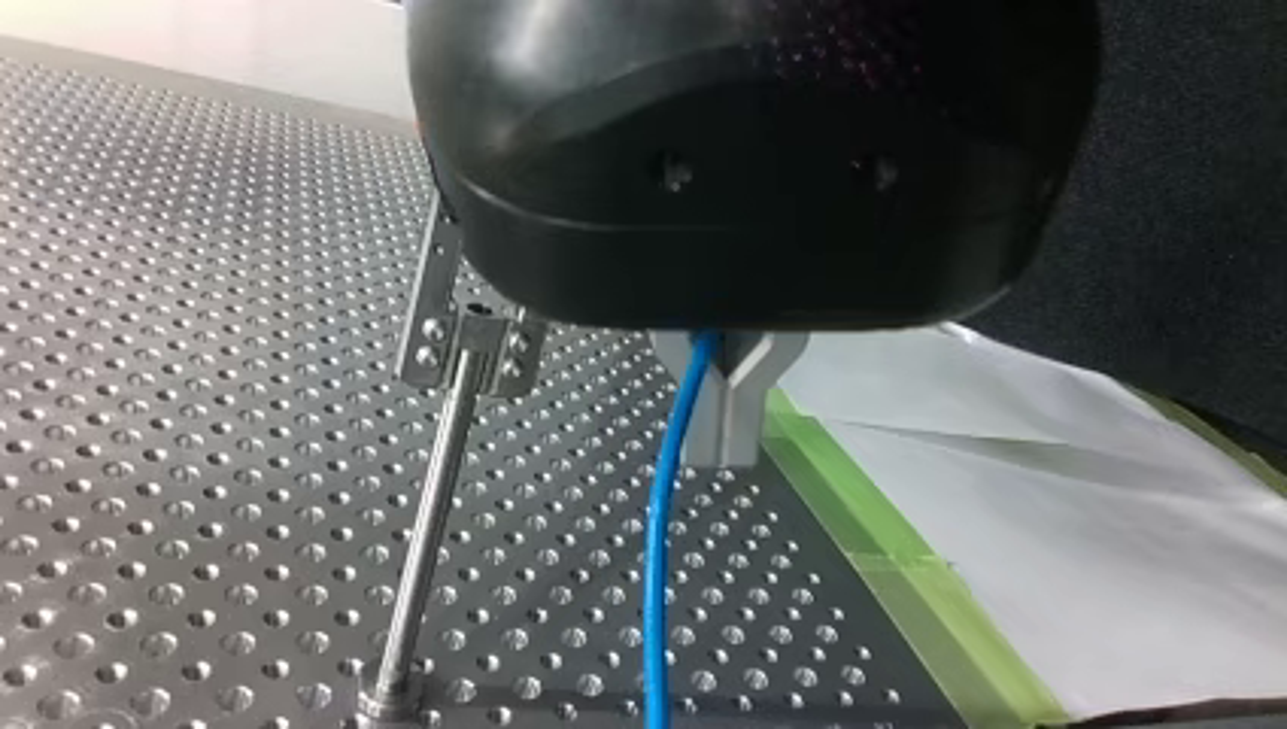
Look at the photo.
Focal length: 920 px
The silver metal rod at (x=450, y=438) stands 10.3 centimeters high.
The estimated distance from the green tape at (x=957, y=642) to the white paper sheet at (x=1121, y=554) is 17.4 centimeters.
